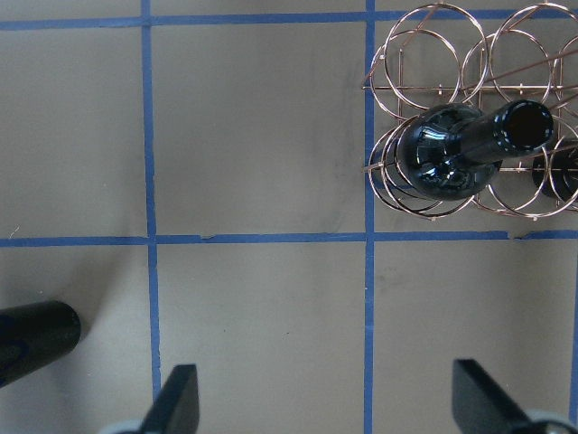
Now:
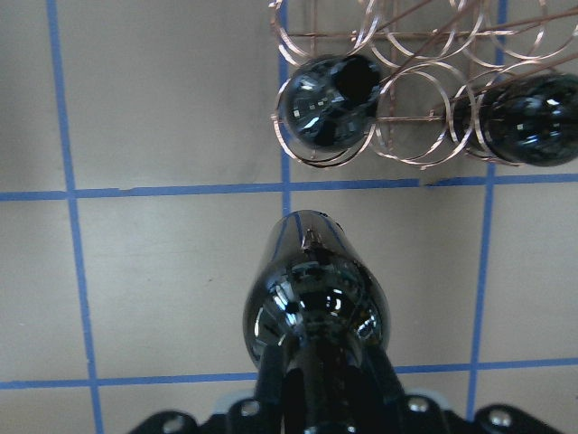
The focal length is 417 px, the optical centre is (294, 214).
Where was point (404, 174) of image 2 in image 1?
[492, 225]
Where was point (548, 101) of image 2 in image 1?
out of view
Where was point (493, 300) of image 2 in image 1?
out of view
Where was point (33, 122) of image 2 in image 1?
[122, 169]
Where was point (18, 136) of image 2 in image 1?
[105, 183]
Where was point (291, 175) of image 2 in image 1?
[375, 225]
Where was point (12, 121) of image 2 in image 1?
[101, 167]
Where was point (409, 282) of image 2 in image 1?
[499, 340]
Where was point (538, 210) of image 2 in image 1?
out of view
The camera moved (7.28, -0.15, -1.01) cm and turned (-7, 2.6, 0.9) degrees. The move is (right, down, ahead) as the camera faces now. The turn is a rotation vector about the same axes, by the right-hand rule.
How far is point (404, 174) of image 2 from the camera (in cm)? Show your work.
Same point in image 1: (492, 225)
Lens distortion: small
Without the rotation = (492, 225) rotated by (7, -2.6, -0.9) degrees = (470, 171)
Shift in x = 470 - 404 = 66 px
Pixels from centre = 470 - 294 = 176 px
Depth = (focal length * move right - pixels from centre * move ahead) / shift = (417 * 7.28 - 176 * (-1.01)) / 66 = (3035.76 - (-177.76)) / 66 = 3213.52 / 66 = 48.7 cm
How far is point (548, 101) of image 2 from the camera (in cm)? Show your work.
Same point in image 1: out of view, so can't triangulate
Depth by eye ~ 30.4 cm
